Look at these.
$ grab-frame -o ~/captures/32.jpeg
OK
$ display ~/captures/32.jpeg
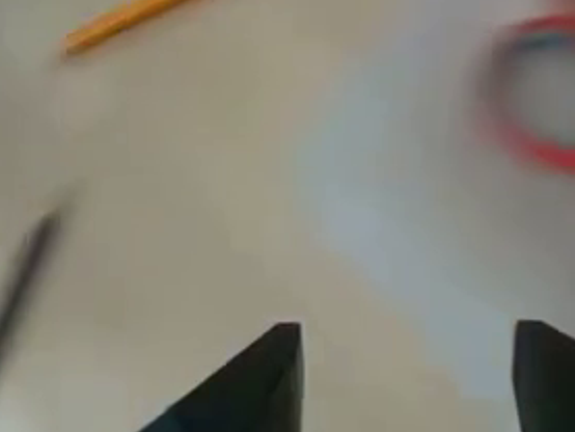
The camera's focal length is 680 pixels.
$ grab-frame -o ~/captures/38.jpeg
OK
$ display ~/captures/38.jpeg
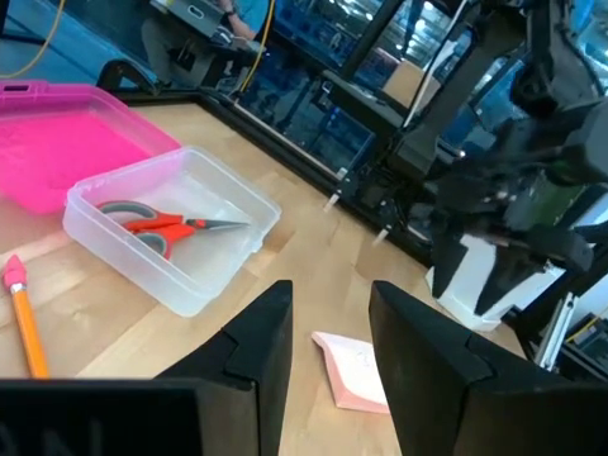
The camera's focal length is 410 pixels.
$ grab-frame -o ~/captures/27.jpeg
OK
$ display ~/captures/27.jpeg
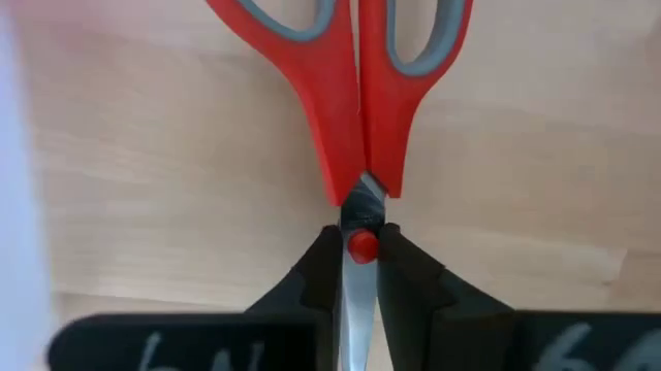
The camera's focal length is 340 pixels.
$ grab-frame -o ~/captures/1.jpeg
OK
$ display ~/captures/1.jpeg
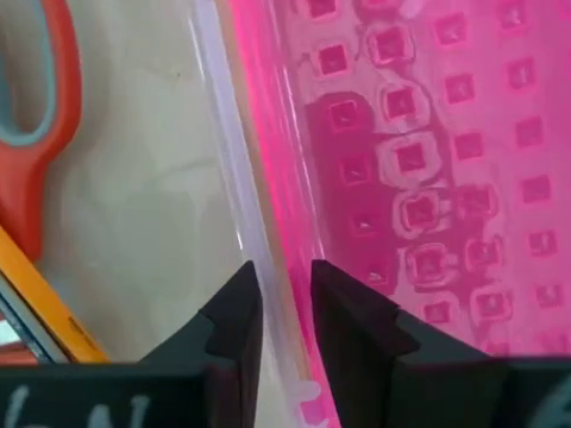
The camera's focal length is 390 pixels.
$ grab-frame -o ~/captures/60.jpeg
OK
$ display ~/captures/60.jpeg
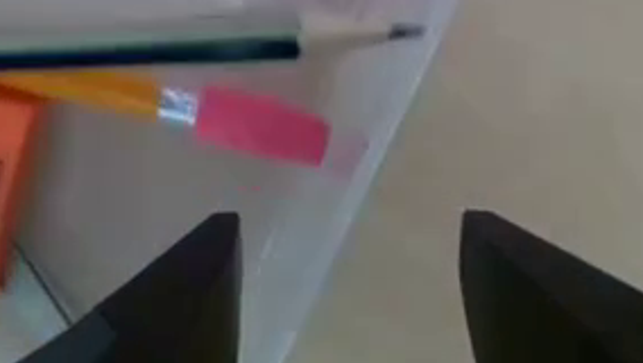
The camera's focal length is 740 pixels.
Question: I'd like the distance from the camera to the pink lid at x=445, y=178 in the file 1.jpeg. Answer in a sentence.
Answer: From where the picture was taken, the pink lid at x=445, y=178 in the file 1.jpeg is about 12.0 centimetres away.

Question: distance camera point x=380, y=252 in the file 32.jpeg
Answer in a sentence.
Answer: Point x=380, y=252 in the file 32.jpeg lies at roughly 20.7 centimetres from the camera.

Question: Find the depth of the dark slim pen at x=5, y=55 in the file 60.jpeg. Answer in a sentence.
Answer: The dark slim pen at x=5, y=55 in the file 60.jpeg has a depth from the camera of 12.8 centimetres.

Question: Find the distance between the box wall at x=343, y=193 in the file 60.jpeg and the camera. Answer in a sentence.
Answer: The box wall at x=343, y=193 in the file 60.jpeg sits 14.2 centimetres from the camera.

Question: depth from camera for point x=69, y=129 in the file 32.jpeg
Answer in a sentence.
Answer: Looking through the camera, point x=69, y=129 in the file 32.jpeg is about 29.8 centimetres away.

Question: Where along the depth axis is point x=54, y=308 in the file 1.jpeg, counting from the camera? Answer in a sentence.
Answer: From where the picture was taken, point x=54, y=308 in the file 1.jpeg is about 10.6 centimetres away.

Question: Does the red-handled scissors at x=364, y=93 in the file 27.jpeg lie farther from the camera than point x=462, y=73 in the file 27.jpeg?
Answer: no

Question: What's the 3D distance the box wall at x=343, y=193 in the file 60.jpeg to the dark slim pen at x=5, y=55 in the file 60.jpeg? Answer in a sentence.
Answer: distance from the box wall at x=343, y=193 in the file 60.jpeg to the dark slim pen at x=5, y=55 in the file 60.jpeg is roughly 6.8 centimetres

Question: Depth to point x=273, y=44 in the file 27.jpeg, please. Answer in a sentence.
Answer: By my estimate, point x=273, y=44 in the file 27.jpeg is 7.4 centimetres from the camera.

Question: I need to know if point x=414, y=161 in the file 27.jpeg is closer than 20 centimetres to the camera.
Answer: yes

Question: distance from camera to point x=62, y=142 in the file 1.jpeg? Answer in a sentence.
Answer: Along the camera's viewing axis, point x=62, y=142 in the file 1.jpeg is 10.8 centimetres out.

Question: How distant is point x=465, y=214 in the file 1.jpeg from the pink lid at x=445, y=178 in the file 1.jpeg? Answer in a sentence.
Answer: The distance from the pink lid at x=445, y=178 in the file 1.jpeg to point x=465, y=214 in the file 1.jpeg is 1.3 centimetres.

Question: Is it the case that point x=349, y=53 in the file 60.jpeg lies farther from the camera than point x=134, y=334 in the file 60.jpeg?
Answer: yes

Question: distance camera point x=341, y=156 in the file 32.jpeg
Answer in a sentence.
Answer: In camera coordinates, point x=341, y=156 in the file 32.jpeg has a depth of 22.2 centimetres.

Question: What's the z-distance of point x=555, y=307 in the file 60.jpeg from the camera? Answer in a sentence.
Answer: The scene depth at point x=555, y=307 in the file 60.jpeg is 7.9 centimetres.

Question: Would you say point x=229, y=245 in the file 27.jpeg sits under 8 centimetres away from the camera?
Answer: no

